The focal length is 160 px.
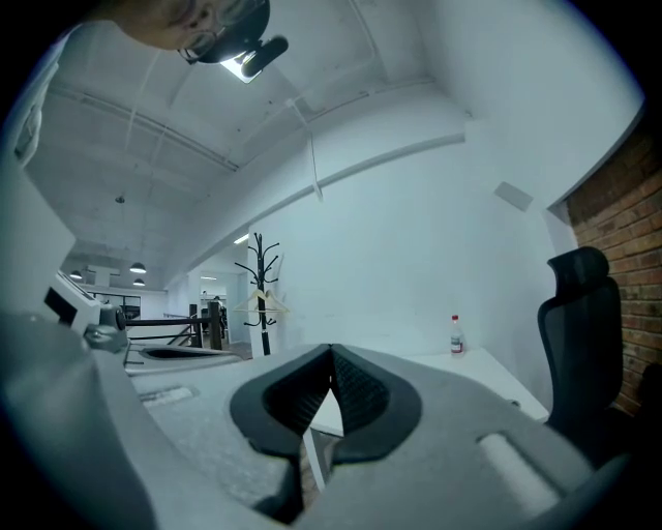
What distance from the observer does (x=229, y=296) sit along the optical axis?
4275mm

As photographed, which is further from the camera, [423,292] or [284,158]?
[284,158]

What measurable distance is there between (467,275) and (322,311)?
98.7 centimetres

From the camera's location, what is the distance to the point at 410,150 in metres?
0.976

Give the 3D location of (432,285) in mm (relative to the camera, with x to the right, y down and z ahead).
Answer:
(597, 130, 818)

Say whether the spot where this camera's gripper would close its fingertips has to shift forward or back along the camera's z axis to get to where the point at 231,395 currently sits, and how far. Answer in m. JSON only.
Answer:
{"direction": "back", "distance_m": 0.064}

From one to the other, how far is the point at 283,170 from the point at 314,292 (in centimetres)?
141.9

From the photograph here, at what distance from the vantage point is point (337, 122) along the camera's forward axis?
1.336 meters

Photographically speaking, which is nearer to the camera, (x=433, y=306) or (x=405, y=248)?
(x=433, y=306)

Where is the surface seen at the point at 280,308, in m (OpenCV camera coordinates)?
(-0.371, 0.340, 1.103)

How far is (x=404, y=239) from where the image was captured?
0.940m

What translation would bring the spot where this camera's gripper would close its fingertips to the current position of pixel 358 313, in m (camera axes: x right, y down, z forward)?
(0.191, 0.284, 0.908)

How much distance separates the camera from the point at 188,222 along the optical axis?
3.574 m

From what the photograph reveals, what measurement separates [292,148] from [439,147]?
157.0 cm

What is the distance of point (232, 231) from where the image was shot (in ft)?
6.416

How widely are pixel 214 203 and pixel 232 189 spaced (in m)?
0.729

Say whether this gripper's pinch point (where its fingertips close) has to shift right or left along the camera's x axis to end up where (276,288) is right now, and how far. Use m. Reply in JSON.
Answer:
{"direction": "left", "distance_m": 0.507}

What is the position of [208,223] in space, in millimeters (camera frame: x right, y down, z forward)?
(-2408, -786, 2568)

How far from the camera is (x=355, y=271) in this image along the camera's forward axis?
107.5 centimetres

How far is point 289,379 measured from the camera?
6.7 centimetres

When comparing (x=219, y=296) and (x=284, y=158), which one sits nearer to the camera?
(x=284, y=158)

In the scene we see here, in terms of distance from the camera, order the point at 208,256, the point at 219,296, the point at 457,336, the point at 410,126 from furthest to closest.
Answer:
1. the point at 219,296
2. the point at 208,256
3. the point at 410,126
4. the point at 457,336

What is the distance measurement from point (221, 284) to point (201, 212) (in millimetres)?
2254

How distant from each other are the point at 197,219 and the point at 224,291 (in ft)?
7.551

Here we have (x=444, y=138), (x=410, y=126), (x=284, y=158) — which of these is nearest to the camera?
(x=444, y=138)

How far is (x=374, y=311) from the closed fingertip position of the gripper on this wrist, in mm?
939

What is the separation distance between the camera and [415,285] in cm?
86.8
